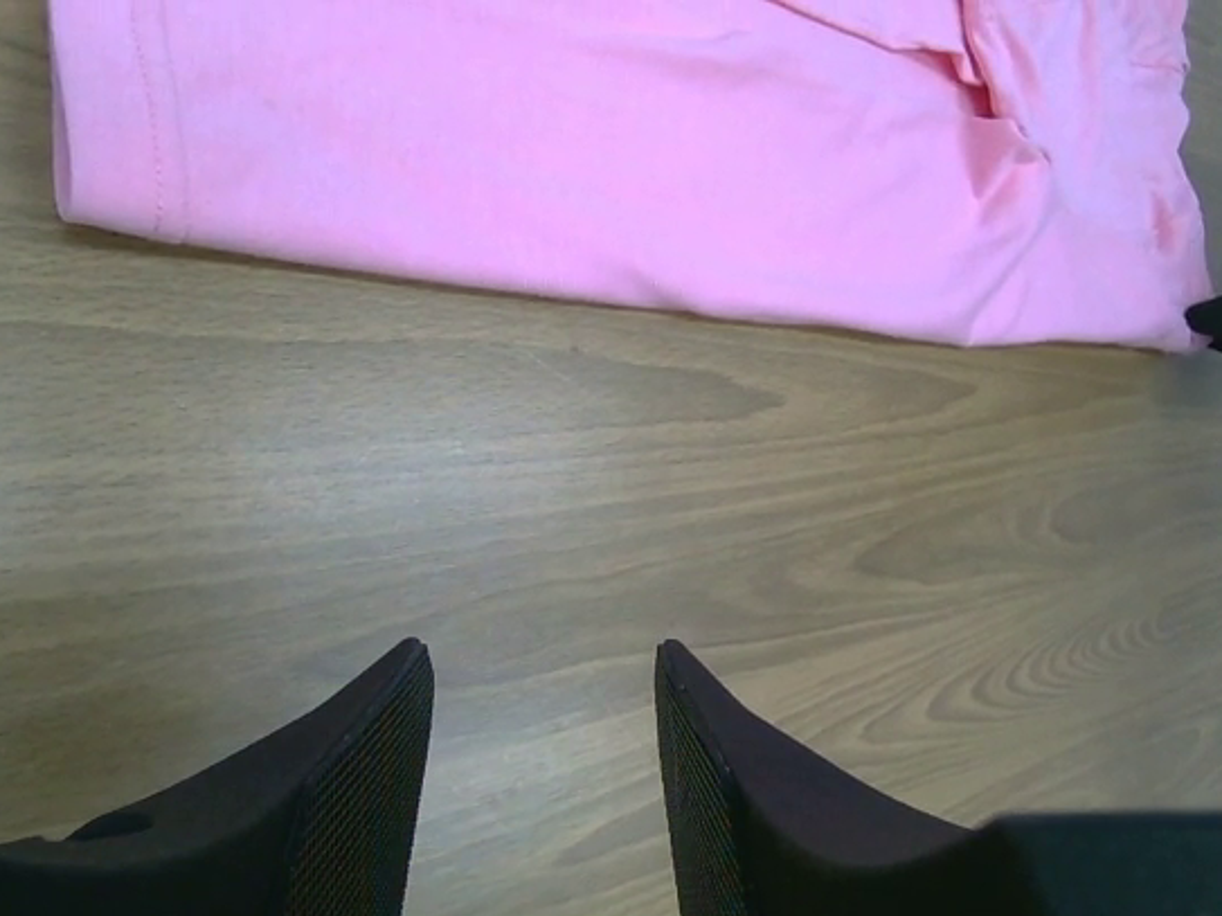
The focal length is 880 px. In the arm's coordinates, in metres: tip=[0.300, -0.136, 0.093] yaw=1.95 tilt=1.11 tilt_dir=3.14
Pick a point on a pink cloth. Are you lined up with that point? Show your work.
Pink cloth: at (941, 169)
Spot straight below the gripper: (347, 644)
Error right in the picture ≈ 0.262 m
Error up in the picture ≈ 0.200 m
Picture right, in the arm's axes = (cos(yaw), sin(yaw)) = (cos(1.95), sin(1.95)) = (-0.370, 0.929)
Picture up, in the arm's axes = (-sin(yaw), cos(yaw)) = (-0.929, -0.370)
Move = error right · picture right + error up · picture up = 0.262 · (-0.370, 0.929) + 0.200 · (-0.929, -0.370) = (-0.283, 0.169) m
New position = tip + move = (0.300, -0.136) + (-0.283, 0.169) = (0.017, 0.033) m
Distance to move = √((-0.283)² + 0.169²) = 0.330 m
Lined up (within 0.02 m)? 0.330 ≥ 0.02, so no
